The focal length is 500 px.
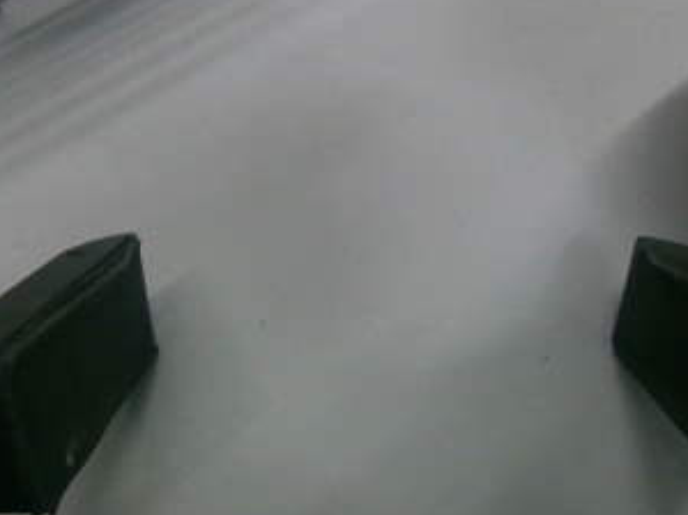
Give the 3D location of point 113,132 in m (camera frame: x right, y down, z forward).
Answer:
(-0.055, -0.030, 0.121)

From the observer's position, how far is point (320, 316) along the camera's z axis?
0.336 feet

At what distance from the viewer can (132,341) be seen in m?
0.082

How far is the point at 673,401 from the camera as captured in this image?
0.248 ft

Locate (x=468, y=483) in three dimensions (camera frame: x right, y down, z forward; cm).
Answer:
(2.3, 4.1, 9.0)

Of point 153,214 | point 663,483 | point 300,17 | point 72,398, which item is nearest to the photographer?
point 72,398

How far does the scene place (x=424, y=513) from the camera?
0.088m

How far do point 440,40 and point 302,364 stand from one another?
92 millimetres

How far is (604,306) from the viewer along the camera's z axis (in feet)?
0.337

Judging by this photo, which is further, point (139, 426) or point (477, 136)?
point (477, 136)

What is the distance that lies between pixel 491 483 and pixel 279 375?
0.044 meters

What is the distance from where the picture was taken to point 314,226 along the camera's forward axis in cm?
11.1

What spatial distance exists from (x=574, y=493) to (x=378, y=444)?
0.119ft

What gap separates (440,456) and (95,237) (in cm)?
8.6

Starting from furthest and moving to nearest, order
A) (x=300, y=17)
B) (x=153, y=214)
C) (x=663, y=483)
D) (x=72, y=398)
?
(x=300, y=17) → (x=153, y=214) → (x=663, y=483) → (x=72, y=398)

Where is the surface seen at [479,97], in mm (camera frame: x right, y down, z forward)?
(34, -40, 125)

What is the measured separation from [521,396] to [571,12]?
107 mm

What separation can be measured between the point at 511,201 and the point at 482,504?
0.209 feet

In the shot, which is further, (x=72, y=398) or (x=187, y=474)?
(x=187, y=474)

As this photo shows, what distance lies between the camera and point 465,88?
12.6 centimetres

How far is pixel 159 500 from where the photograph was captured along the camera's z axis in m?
0.089

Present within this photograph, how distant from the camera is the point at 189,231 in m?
0.110

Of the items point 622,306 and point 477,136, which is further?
point 477,136
